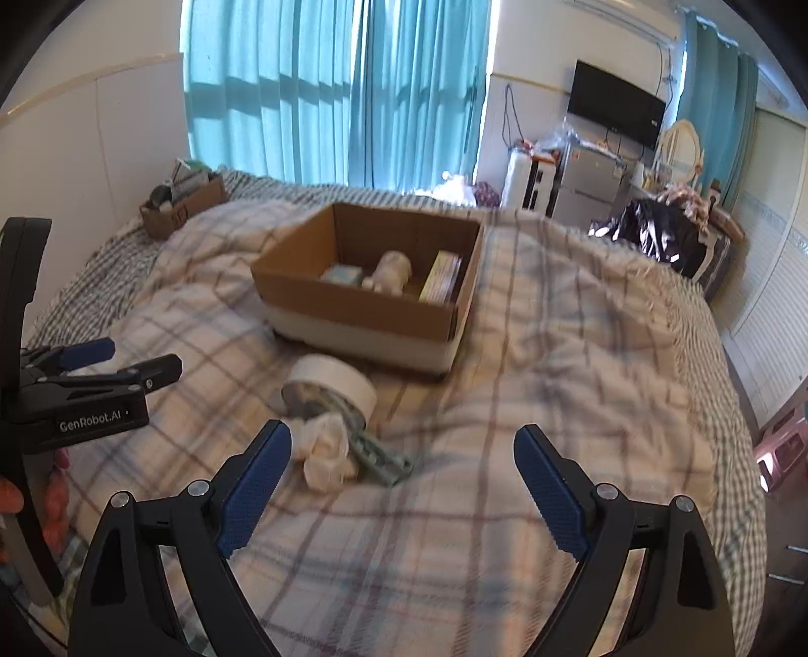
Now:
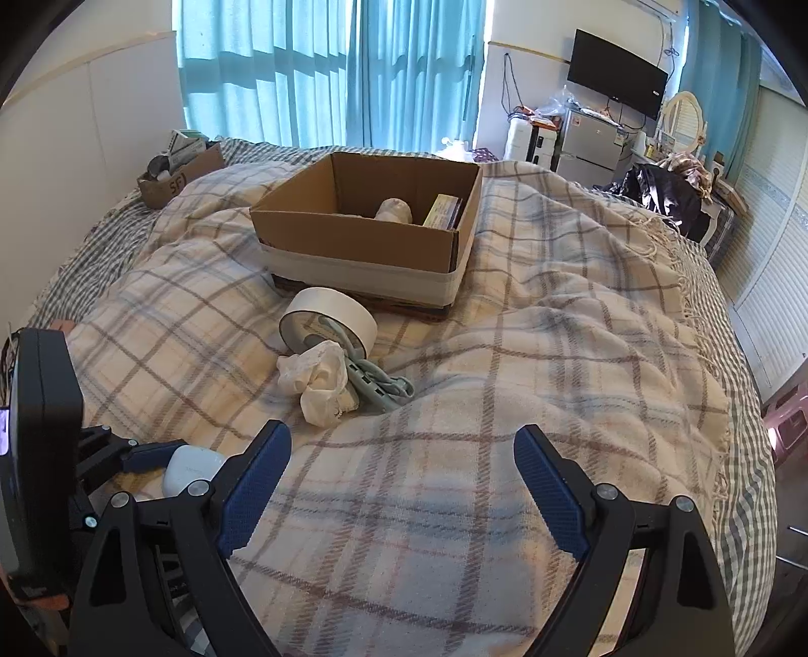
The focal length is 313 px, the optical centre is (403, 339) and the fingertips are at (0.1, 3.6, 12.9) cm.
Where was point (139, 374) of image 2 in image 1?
[144, 429]
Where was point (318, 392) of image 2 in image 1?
[321, 462]
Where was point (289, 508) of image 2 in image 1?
[297, 572]
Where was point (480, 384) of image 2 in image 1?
[475, 465]
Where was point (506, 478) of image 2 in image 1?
[495, 555]
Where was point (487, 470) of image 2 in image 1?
[479, 548]
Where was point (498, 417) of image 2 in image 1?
[491, 496]
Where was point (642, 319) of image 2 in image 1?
[634, 387]
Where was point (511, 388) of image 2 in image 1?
[504, 466]
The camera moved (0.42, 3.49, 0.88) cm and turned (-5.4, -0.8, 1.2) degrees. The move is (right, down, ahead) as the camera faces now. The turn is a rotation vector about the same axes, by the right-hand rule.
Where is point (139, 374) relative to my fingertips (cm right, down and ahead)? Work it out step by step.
Same point in image 1: (144, 429)
Lens distortion: too large to triangulate
Estimated depth ~ 18.7 cm
Right of the camera ~ -21.7 cm
Down from the camera ~ 2.9 cm
From the fingertips = (right, down, depth) - fingertips = (-21.7, 2.9, 18.7) - (0.1, 3.6, 12.9) = (-21.8, -0.7, 5.8) cm
Would closing now pinch that exact spot? no
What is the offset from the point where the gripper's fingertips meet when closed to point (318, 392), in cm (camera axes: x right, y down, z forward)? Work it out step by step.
Same point in image 1: (321, 462)
Lens distortion: too large to triangulate
Estimated depth ~ 20.2 cm
Right of the camera ~ -5.7 cm
Down from the camera ~ 3.5 cm
From the fingertips = (right, down, depth) - fingertips = (-5.7, 3.5, 20.2) - (0.1, 3.6, 12.9) = (-5.8, -0.1, 7.3) cm
Would closing now pinch that exact spot? no
